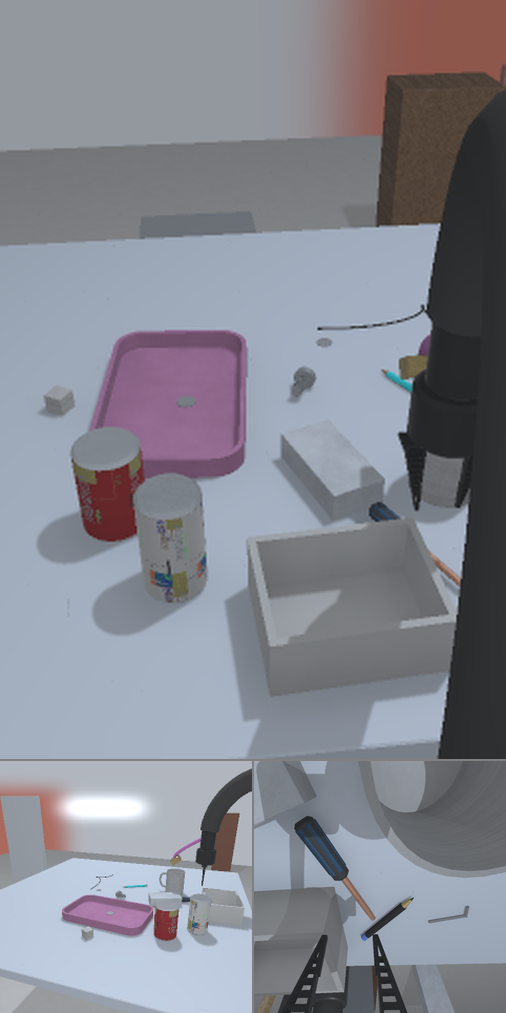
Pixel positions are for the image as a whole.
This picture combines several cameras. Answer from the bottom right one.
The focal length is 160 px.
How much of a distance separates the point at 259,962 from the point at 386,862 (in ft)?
0.846

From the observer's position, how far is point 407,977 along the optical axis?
2.355 meters

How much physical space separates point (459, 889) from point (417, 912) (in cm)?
6.2

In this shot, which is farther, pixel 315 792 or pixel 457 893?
pixel 457 893

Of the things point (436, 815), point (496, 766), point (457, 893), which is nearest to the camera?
point (496, 766)

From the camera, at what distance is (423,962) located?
32.0 centimetres

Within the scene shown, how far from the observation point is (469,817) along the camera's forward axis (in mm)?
98

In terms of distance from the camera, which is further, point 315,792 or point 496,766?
point 315,792

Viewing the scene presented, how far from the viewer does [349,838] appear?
6.20 inches

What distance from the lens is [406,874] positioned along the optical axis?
19.0 centimetres

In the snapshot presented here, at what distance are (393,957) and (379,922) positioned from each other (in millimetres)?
113

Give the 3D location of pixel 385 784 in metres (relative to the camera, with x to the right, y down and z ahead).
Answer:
(0.004, -0.085, 0.131)

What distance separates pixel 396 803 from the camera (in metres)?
0.140

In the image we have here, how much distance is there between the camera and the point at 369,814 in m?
0.147

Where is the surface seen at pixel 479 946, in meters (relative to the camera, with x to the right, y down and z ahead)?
(0.176, 0.105, 0.296)

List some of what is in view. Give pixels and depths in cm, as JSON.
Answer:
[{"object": "screwdriver", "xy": [327, 856], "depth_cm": 14.6}, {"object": "hex key", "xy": [451, 917], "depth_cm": 24.0}, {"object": "pen", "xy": [386, 919], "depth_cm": 22.2}, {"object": "bin", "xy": [272, 956], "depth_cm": 24.4}]

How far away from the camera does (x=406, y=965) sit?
2.140 meters

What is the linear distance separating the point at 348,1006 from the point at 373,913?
4.893 ft
